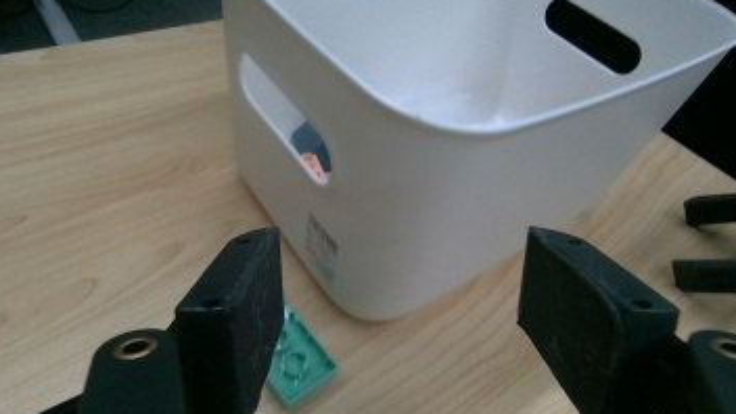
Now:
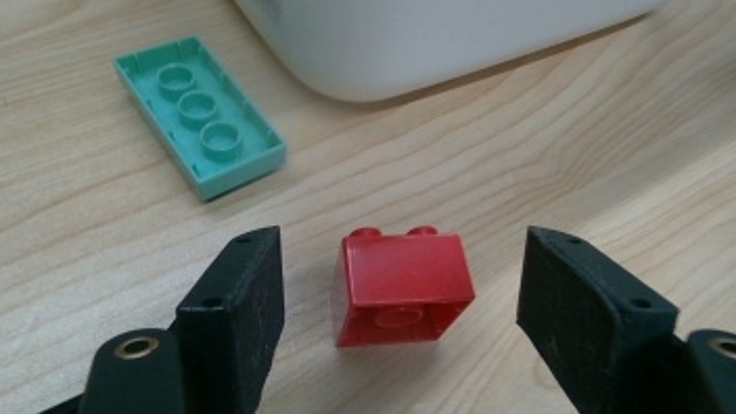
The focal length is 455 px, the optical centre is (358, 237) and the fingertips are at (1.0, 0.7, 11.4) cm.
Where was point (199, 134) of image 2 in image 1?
[281, 361]
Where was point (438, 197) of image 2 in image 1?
[437, 388]
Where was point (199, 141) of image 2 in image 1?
[281, 365]
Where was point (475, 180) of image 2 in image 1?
[461, 371]
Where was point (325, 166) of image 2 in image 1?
[360, 370]
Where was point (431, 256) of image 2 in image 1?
out of view
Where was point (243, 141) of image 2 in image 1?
[309, 363]
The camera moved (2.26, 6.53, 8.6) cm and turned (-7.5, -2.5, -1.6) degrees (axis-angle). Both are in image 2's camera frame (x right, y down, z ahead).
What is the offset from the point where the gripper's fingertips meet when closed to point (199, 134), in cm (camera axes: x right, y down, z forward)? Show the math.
Same point in image 1: (281, 361)
Lens distortion: small
Corrected for the turn = (281, 361) rotated by (7.5, 2.5, 1.6) degrees = (301, 296)
Shift in y = 296 - 134 = 162 px
Pixels from centre = 296 - 237 = 59 px
Depth = (focal length · move down - pixels from centre · move ahead) / shift = (455 · 6.53 - 59 · 8.6) / 162 = (2971.15 - 507.4) / 162 = 2463.75 / 162 = 15.2 cm
Right of the camera = (x - centre x) · depth / focal length = (199 - 358) · 15.2 / 455 = -5.3 cm
Down from the camera = (y - centre y) · depth / focal length = (134 - 237) · 15.2 / 455 = -3.4 cm
From the fingertips = (right, down, depth) - fingertips = (-5.3, -3.4, 15.2) - (1.0, 0.7, 11.4) = (-6.3, -4.1, 3.8) cm
Between the fingers? no
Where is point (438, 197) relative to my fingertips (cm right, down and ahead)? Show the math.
Same point in image 1: (437, 388)
Lens distortion: small
Corrected for the turn = (437, 388) rotated by (7.5, 2.5, 1.6) degrees = (451, 328)
Shift in y = 328 - 197 = 131 px
Pixels from centre = 328 - 237 = 91 px
Depth = (focal length · move down - pixels from centre · move ahead) / shift = (455 · 6.53 - 91 · 8.6) / 131 = (2971.15 - 782.6) / 131 = 2188.55 / 131 = 16.7 cm
Right of the camera = (x - centre x) · depth / focal length = (438 - 358) · 16.7 / 455 = 2.9 cm
Down from the camera = (y - centre y) · depth / focal length = (197 - 237) · 16.7 / 455 = -1.5 cm
From the fingertips = (right, down, depth) - fingertips = (2.9, -1.5, 16.7) - (1.0, 0.7, 11.4) = (1.9, -2.2, 5.3) cm
Between the fingers? no
